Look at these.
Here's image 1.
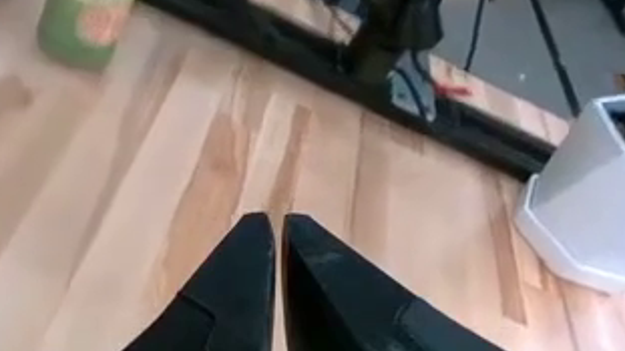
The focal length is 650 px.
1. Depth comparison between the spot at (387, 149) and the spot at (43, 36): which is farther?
the spot at (387, 149)
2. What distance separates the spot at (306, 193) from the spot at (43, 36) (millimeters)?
257 millimetres
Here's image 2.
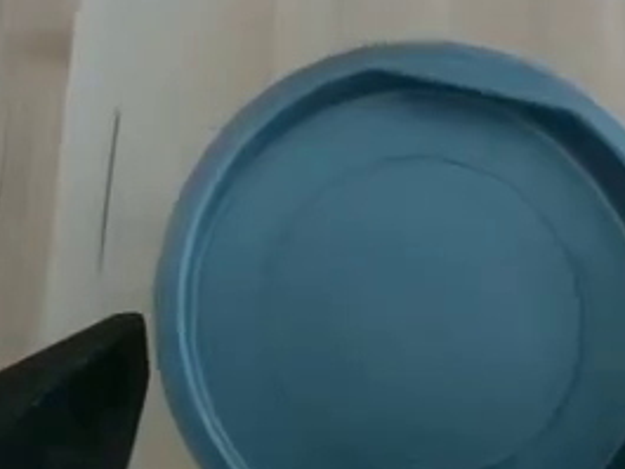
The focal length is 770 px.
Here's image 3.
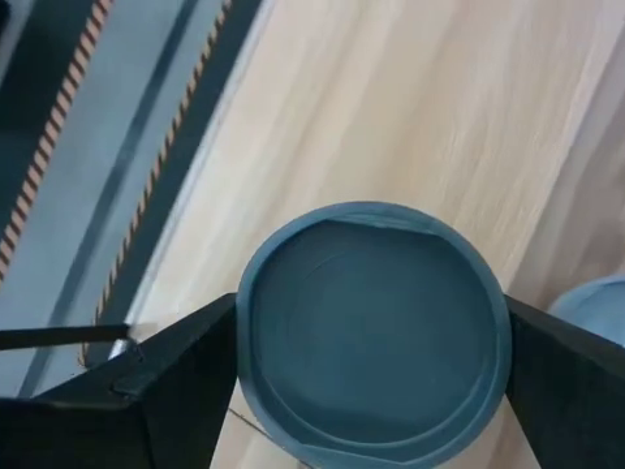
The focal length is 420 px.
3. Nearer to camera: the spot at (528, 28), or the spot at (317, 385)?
the spot at (317, 385)
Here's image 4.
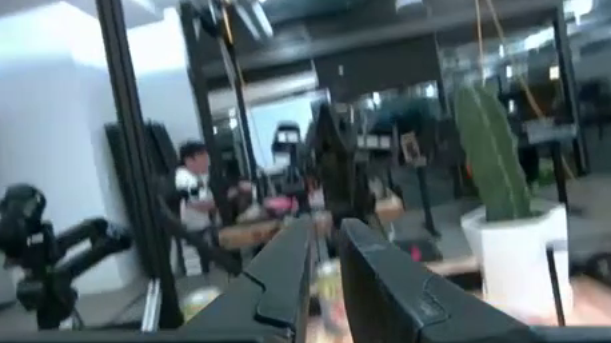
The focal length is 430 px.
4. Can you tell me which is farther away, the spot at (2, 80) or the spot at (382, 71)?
the spot at (382, 71)
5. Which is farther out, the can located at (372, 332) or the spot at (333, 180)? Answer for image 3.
the spot at (333, 180)
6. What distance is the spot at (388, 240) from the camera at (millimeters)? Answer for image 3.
103 millimetres
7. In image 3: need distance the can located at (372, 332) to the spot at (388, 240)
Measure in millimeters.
23 millimetres
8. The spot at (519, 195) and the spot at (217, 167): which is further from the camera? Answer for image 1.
the spot at (519, 195)
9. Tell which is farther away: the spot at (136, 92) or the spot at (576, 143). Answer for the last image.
the spot at (576, 143)
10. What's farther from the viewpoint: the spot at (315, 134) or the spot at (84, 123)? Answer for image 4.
the spot at (84, 123)
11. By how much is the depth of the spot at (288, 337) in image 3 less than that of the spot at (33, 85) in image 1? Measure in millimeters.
386 millimetres
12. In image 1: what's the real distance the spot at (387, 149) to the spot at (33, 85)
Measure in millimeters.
338 millimetres
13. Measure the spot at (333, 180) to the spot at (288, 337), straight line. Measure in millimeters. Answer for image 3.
137 millimetres
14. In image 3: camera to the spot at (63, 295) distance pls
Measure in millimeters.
1575 millimetres
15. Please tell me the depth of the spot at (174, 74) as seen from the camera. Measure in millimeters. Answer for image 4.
4301 millimetres
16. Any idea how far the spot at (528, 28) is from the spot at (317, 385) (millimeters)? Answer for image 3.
197 millimetres
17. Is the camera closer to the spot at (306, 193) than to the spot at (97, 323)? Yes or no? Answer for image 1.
no
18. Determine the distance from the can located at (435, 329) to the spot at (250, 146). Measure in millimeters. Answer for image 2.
31 millimetres
